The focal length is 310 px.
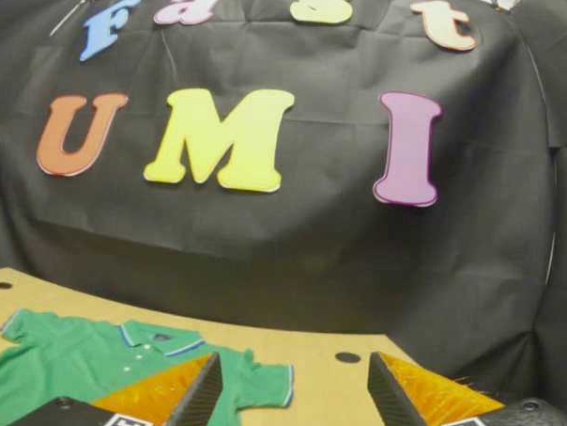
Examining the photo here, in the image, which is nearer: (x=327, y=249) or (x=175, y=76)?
(x=327, y=249)

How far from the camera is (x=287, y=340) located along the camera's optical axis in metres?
0.620

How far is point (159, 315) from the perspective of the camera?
2.158 ft

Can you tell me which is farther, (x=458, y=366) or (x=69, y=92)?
(x=69, y=92)

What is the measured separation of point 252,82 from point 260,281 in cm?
58.7

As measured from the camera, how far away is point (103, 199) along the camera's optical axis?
69.5 cm

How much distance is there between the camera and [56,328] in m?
0.424

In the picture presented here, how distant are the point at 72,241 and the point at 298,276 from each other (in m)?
0.628

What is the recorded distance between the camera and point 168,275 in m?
0.680

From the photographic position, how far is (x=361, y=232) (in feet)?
2.161

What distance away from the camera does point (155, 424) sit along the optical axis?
0.069 meters

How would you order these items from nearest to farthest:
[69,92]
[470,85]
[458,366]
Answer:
1. [458,366]
2. [470,85]
3. [69,92]

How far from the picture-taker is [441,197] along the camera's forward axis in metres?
0.643

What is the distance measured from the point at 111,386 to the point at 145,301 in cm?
38.4

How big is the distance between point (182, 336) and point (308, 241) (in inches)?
14.18

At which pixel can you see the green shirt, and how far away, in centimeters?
(72,369), 32.3 centimeters

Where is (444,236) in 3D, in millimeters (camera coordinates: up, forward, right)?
(-61, 645, 386)

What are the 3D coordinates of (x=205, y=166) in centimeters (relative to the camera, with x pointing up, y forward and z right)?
(12.7, 70.3, -19.0)
